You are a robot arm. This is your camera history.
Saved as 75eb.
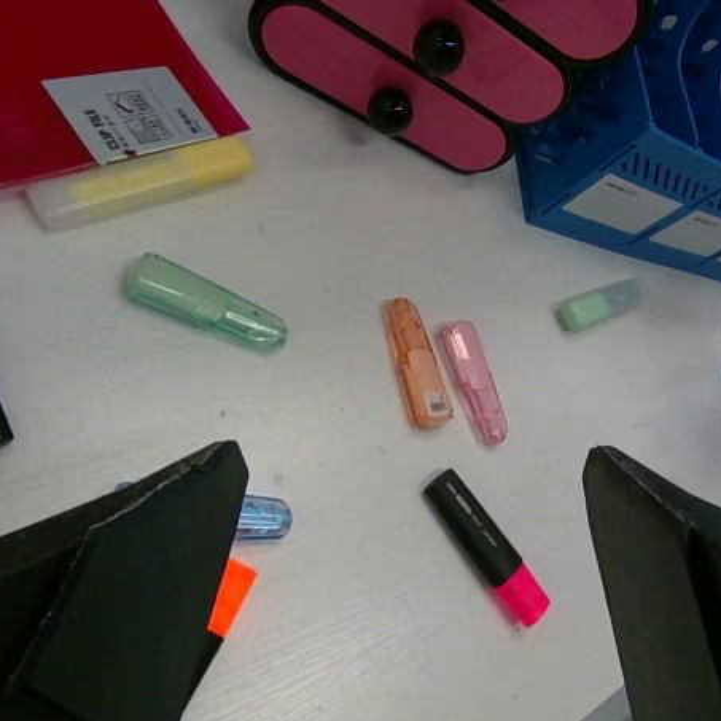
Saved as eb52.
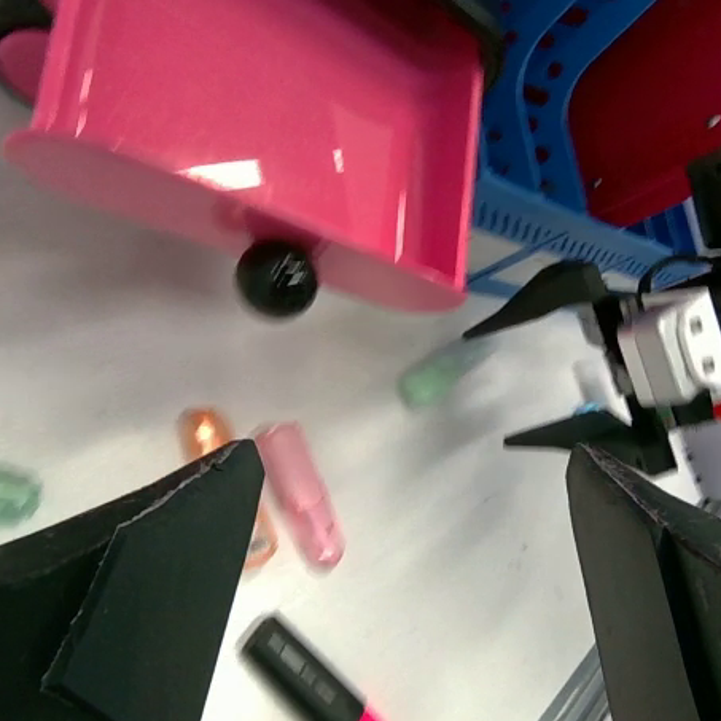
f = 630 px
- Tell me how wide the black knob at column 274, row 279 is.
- 1.1 inches
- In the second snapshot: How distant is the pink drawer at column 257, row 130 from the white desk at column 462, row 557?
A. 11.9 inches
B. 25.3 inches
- A. 11.9 inches
